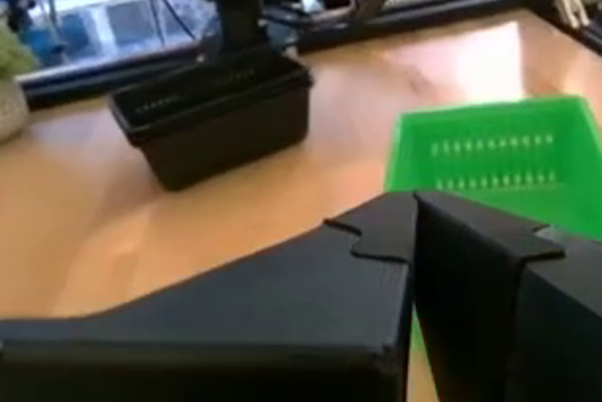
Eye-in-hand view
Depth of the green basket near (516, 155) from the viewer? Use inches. 16.0 inches
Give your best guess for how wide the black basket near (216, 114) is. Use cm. 15.0 centimeters
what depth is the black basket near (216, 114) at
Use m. 0.510 meters
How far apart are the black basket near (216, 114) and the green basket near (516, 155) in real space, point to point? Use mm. 239 millimeters
